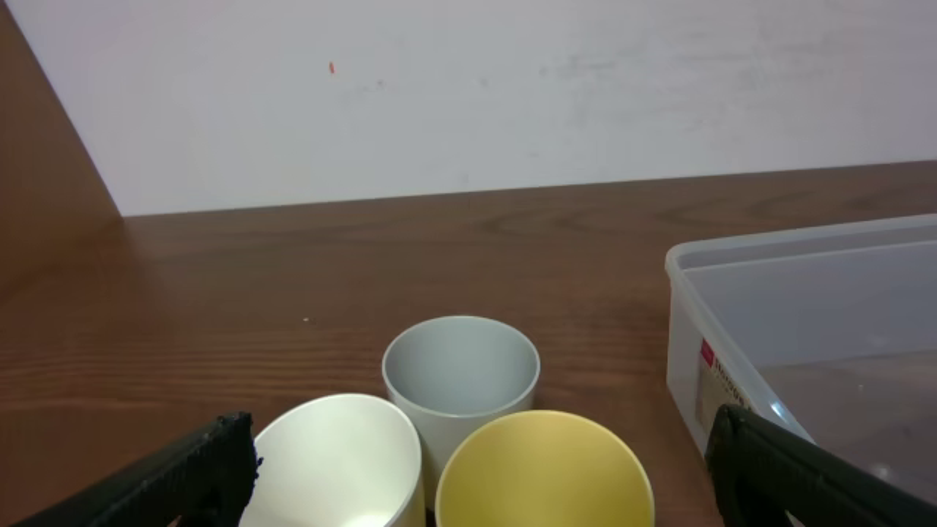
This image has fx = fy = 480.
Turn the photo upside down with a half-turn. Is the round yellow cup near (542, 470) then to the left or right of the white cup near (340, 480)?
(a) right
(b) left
(b) left
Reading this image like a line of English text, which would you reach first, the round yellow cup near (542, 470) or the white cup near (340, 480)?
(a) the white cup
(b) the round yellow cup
(a) the white cup
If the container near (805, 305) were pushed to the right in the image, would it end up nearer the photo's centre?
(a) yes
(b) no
(b) no
